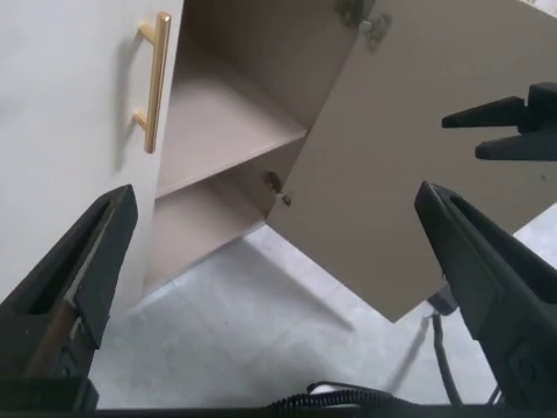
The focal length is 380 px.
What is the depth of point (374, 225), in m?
0.77
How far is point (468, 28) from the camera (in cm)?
51.4
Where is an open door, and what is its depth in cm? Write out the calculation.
Location: (426, 138)
Edge pixels: (329, 96), (548, 207)
Apparent size = √((548 − 329)² + (207 − 96)²) = 246 px
Real size ≈ 39.6 cm
Depth = focal length × real size ÷ apparent size = 380 × 39.6 ÷ 246 = 61.2 cm
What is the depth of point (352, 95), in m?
0.69
